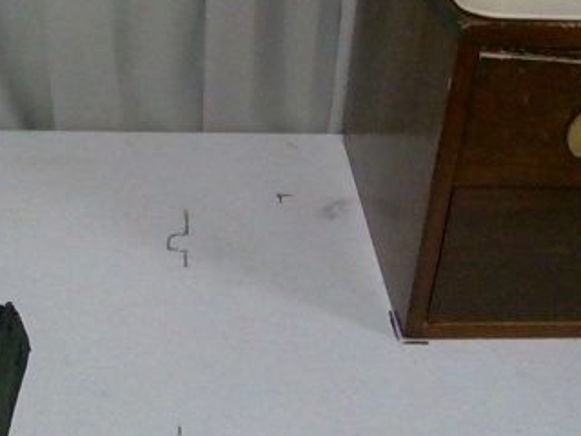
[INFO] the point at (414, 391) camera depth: 446 mm
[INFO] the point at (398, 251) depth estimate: 476 mm
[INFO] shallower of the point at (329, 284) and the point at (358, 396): the point at (358, 396)
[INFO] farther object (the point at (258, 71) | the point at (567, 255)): the point at (258, 71)
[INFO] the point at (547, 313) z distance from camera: 474 mm
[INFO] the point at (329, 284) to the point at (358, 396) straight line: 103 mm
